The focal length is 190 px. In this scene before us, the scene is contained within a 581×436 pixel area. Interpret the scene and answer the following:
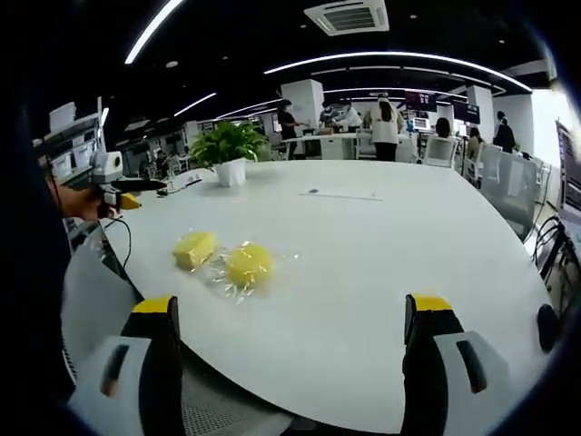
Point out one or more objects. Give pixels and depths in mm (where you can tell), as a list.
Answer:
- squarish block [194, 247]: 365 mm
- rounder block [249, 264]: 306 mm
- ceiling air vent [348, 15]

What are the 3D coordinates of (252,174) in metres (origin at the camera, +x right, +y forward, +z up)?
(-0.230, 1.097, 0.236)

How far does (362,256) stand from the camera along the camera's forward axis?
0.34m

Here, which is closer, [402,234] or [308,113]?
[402,234]

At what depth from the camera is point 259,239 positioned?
1.455 ft

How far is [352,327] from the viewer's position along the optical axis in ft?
0.69

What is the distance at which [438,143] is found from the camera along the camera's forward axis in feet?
5.12

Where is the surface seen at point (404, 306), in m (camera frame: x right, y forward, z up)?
(0.161, 0.216, -0.131)

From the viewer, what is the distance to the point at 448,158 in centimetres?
158.1

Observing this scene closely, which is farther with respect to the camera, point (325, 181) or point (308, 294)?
point (325, 181)

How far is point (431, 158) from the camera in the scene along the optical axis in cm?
170.2

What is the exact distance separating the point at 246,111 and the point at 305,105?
79.15 inches

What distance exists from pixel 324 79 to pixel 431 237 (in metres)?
6.10

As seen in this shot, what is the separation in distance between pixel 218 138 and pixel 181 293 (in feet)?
2.31

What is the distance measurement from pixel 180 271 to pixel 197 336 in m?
0.19

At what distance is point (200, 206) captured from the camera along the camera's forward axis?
72.2cm

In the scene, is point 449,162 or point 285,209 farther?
point 449,162

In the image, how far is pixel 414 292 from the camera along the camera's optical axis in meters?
0.23
